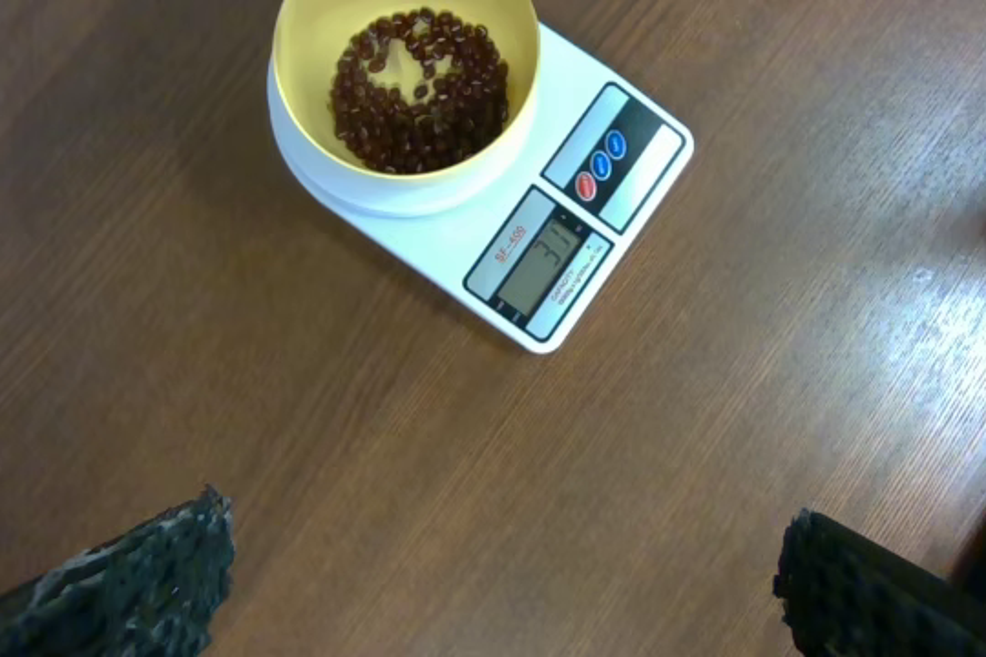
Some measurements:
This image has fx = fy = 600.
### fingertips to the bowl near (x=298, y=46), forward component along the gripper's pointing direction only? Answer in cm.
Around 23.4 centimetres

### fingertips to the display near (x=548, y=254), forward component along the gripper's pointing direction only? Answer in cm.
Around 23.4 centimetres

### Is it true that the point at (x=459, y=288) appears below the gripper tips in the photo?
No

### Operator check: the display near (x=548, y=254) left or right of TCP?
Right

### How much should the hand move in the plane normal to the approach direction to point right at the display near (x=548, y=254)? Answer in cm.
1.8 centimetres to the right and 3.2 centimetres down

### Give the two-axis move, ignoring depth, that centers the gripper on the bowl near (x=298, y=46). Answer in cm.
10.1 centimetres to the left and 7.0 centimetres up

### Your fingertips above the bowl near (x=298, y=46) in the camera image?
No

